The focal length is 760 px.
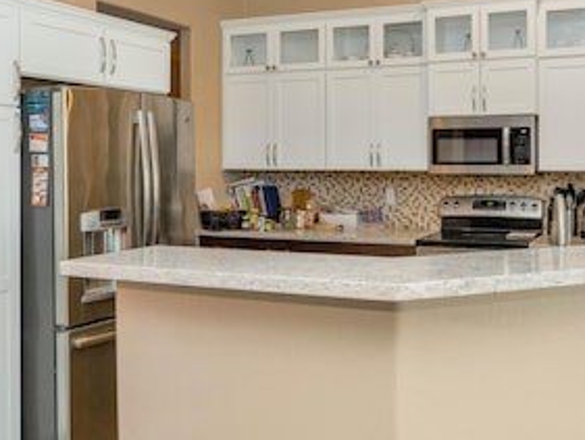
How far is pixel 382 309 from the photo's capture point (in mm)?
1868

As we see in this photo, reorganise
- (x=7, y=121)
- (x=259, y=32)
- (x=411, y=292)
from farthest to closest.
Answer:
(x=259, y=32), (x=7, y=121), (x=411, y=292)

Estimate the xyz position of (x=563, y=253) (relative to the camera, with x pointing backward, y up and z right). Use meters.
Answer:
(-2.15, -0.10, 0.79)

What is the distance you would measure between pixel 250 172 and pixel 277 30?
1097mm

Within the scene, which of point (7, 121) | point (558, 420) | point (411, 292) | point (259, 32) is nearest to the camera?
point (411, 292)

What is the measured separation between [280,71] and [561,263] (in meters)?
3.81

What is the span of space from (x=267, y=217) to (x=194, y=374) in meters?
3.47

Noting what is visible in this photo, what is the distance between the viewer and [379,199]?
546 cm

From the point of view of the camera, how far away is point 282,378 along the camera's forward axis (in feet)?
6.67

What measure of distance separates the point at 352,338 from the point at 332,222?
3511mm

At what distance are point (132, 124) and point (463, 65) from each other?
2156 mm

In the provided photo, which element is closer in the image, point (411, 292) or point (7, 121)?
point (411, 292)

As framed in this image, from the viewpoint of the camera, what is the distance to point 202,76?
5.55m

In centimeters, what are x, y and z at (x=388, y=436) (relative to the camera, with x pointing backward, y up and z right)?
(-188, -53, 24)

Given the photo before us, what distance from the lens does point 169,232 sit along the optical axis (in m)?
4.13

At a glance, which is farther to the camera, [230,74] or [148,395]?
[230,74]

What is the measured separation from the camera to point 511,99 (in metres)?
4.63

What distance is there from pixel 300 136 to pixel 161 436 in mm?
3418

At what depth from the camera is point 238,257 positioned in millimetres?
2166

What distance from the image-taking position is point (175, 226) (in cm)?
419

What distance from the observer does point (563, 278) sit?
5.97 feet

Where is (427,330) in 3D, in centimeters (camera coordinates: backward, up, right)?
(-190, -28, 34)

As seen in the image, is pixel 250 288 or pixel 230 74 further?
pixel 230 74
